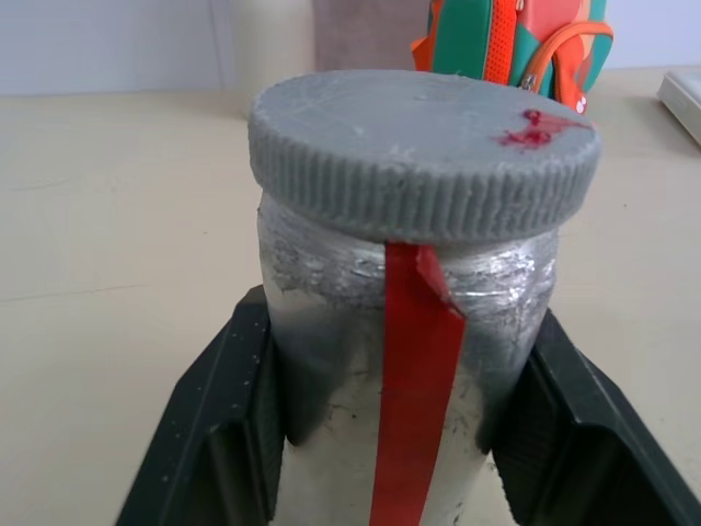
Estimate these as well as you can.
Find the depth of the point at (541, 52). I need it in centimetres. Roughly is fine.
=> It's about 32 cm away.
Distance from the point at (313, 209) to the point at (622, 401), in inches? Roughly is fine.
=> It's about 2 in.
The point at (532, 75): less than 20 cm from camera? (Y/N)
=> N
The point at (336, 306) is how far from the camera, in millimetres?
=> It's roughly 57 mm from the lens.
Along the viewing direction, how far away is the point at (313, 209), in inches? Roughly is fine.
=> I'd say 2 in.
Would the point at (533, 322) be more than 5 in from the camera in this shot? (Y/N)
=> N
